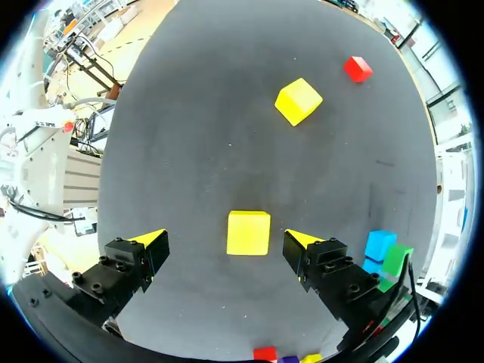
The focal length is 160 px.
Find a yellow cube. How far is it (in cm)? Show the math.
Pixel: (249, 232)
Endpoints: (226, 232), (269, 234)
Apparent size = sqrt((269 - 226)**2 + (234 - 232)**2) = 43 px
Actual size ~ 2.9 cm
Distance from the camera = focal length * actual size / apparent size = 160 * 2.9 / 43 = 10.8 cm
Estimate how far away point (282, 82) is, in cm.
14.5
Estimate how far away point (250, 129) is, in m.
0.14
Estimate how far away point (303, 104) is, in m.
0.11
